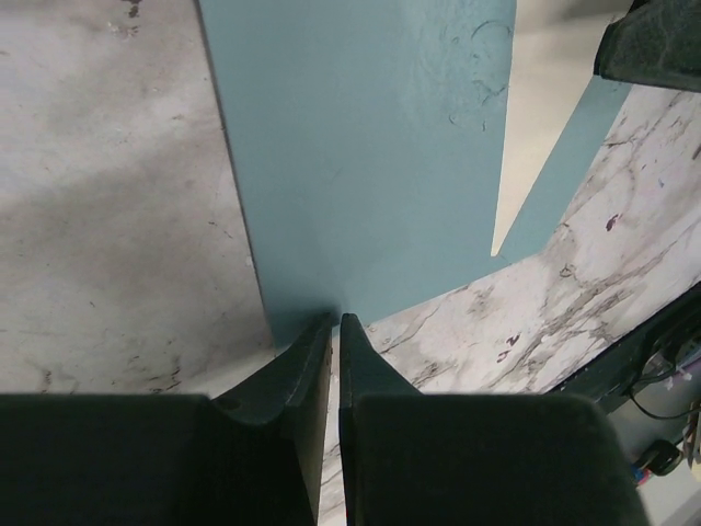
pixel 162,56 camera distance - 9 cm
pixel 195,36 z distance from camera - 9 cm
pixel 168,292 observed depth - 12 cm
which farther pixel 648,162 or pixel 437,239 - pixel 648,162
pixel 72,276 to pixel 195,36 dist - 6 cm
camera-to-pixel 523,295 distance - 22 cm
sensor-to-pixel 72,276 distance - 10 cm
